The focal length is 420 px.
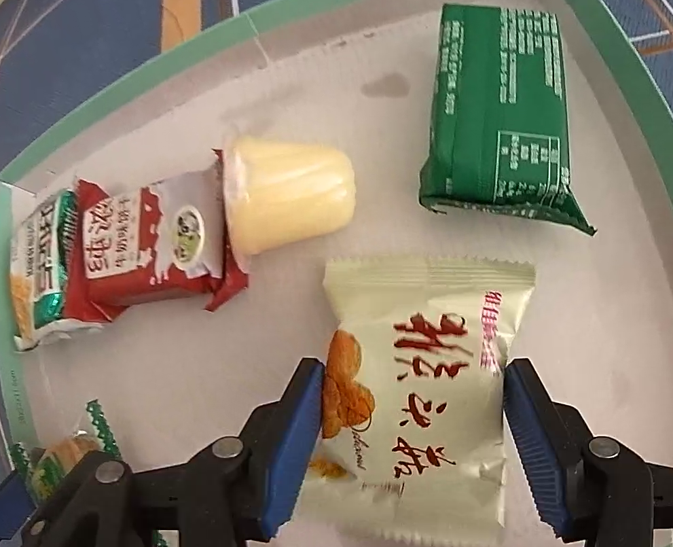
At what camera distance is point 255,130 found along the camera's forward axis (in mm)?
159

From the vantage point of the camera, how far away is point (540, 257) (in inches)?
4.93

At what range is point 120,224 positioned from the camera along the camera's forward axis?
5.55 inches

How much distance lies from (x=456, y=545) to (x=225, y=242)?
0.123m

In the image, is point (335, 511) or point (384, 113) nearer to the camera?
point (335, 511)

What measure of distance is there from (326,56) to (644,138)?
127mm

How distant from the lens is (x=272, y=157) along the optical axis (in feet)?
0.382

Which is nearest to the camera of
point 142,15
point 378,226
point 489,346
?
point 489,346

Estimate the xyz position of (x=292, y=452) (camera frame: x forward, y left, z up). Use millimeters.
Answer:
(90, 11, -41)

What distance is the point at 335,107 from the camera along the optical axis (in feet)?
0.496

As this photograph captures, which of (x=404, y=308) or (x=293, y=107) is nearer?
(x=404, y=308)

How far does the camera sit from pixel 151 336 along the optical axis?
160mm

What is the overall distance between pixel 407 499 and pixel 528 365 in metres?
0.056

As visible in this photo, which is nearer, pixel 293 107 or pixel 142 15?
pixel 293 107

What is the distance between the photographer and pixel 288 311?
0.477 feet

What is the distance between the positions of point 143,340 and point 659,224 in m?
0.203

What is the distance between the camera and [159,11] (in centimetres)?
19.1

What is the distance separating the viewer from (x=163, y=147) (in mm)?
171

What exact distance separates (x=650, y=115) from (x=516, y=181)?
0.057 meters

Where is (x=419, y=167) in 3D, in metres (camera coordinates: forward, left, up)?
(0.140, -0.028, 0.037)

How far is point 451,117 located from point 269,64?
91 millimetres

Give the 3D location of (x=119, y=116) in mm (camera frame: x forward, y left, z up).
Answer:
(167, 105, 70)

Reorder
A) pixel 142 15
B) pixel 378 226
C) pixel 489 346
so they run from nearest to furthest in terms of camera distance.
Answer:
1. pixel 489 346
2. pixel 378 226
3. pixel 142 15
